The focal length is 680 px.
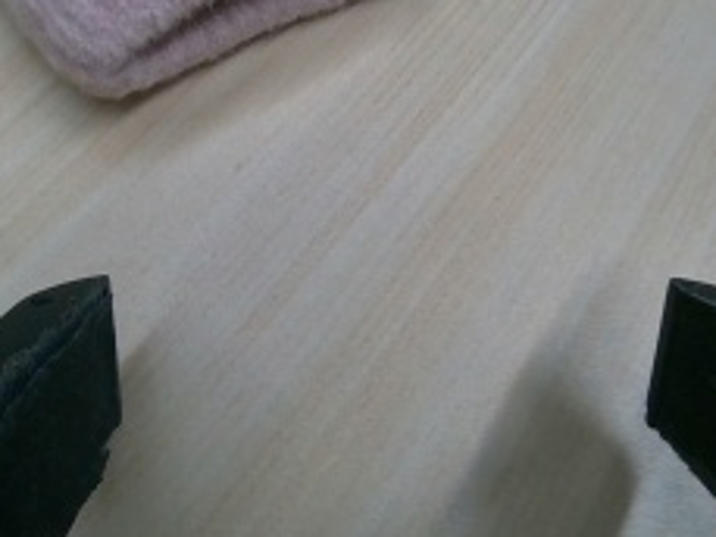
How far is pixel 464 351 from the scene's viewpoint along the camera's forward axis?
0.368 feet

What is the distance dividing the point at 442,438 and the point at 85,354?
5.5 centimetres

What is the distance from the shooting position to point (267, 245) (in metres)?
0.116

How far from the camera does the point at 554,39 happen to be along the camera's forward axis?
0.143m

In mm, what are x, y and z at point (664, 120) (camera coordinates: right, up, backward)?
(60, 29, -137)

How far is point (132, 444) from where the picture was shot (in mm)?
100

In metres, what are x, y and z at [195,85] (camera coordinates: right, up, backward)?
(-0.031, 0.035, -0.127)

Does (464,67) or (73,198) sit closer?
(73,198)

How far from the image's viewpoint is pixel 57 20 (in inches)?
4.26

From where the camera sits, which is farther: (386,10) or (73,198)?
(386,10)

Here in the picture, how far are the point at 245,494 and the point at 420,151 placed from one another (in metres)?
0.068

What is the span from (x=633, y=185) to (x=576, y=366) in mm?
39

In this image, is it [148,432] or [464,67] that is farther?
[464,67]

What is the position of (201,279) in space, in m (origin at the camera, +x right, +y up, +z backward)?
(-0.026, -0.002, -0.112)

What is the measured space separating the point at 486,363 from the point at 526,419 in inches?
0.42

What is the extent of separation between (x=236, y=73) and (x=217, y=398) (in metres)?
0.063

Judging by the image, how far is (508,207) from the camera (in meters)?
0.125

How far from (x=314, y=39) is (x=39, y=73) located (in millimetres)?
53

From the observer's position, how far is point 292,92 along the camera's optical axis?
0.129 meters

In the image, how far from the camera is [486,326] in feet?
0.376

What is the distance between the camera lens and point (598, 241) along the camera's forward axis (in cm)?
12.4
